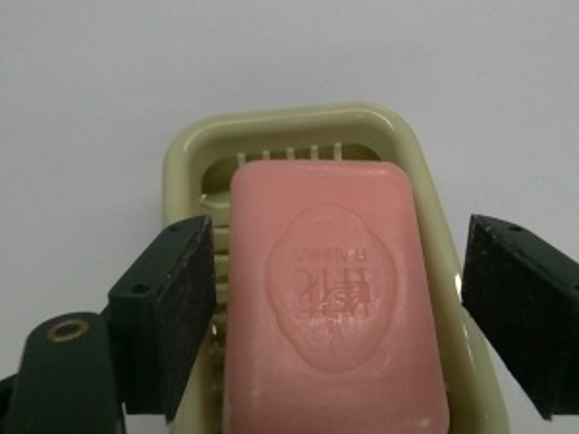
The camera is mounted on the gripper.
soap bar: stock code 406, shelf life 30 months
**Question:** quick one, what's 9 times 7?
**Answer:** 63

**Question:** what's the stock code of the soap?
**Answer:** 406

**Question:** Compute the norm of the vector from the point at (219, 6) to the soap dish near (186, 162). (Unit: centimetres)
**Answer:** ~11.4 centimeters

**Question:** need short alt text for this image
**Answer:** Gripper over soap in a dish

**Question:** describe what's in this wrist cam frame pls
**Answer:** A pink bar of soap with an oval embossed mark sits in a pale green, ribbed dish on a plain light surface. Dark gripper fingers come in from the left and right edges, on either side of the dish.

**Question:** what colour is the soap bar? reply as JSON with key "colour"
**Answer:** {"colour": "pink"}

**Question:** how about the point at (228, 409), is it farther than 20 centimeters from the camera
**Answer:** nope

